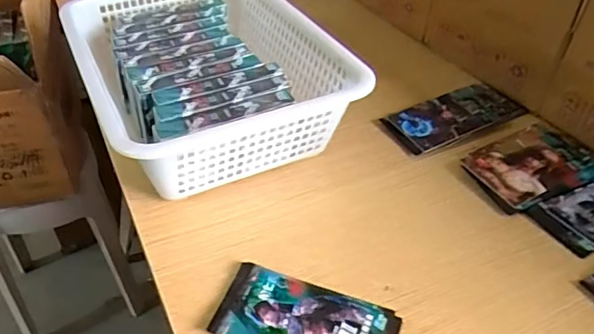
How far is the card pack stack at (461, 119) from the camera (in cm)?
59.7
